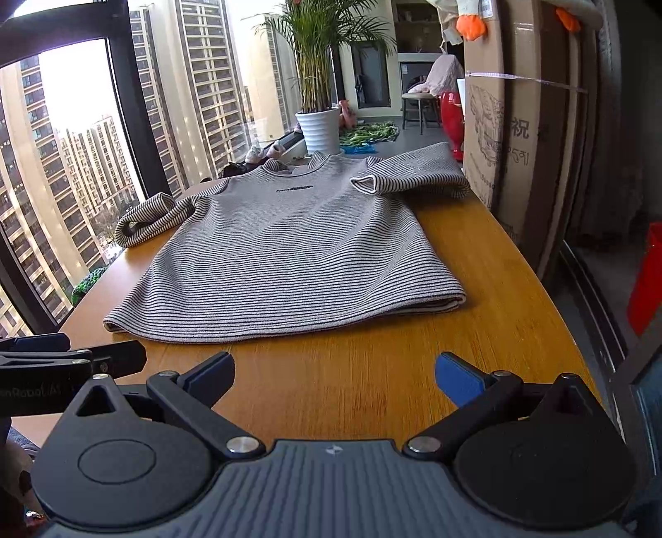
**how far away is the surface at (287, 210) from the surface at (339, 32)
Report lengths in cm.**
The distance is about 227.1 cm.

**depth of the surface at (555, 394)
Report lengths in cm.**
Estimated at 6.6 cm.

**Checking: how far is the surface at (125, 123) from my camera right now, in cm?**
The depth is 85.1 cm.

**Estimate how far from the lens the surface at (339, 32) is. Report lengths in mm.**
1786 mm from the camera.

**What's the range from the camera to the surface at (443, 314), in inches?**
Approximately 9.0 in.

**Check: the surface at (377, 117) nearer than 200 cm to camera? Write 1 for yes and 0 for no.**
0

